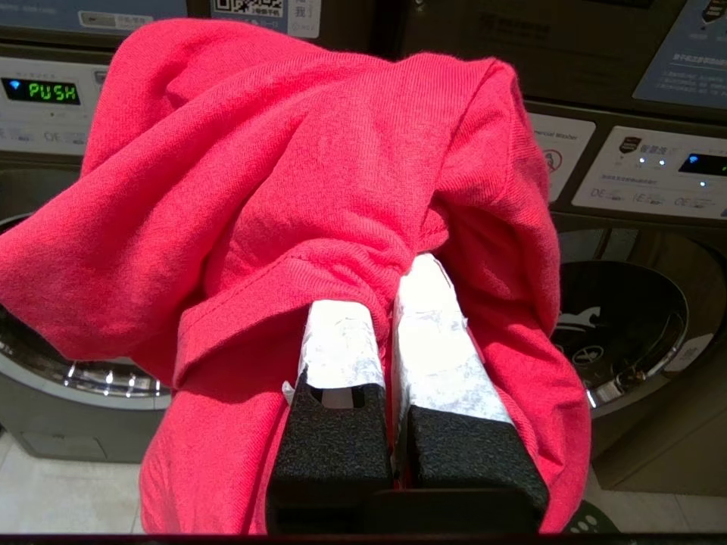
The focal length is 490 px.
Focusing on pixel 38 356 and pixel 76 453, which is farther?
pixel 76 453

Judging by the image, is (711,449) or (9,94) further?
(711,449)

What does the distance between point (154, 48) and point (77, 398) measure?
2.988 ft

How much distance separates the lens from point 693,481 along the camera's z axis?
1.25 metres

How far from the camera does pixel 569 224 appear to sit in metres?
0.61

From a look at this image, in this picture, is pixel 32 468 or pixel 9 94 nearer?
pixel 9 94

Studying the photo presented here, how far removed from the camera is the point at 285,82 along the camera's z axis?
142 mm

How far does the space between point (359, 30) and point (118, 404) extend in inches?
30.81

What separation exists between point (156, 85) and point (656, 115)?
51.7cm

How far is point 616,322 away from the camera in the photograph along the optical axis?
79.9cm

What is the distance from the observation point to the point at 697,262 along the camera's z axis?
0.69 metres

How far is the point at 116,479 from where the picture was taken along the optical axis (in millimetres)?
1107

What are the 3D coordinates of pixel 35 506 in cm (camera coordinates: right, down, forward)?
(-72.3, 51.6, 104.0)

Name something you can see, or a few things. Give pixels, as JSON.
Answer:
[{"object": "clothes", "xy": [273, 152]}]

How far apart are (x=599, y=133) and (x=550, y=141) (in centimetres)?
4.8

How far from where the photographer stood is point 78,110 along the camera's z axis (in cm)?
48.0

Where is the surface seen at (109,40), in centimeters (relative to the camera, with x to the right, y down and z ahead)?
(-23.1, -21.1, 43.3)

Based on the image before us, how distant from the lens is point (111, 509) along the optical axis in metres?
1.06
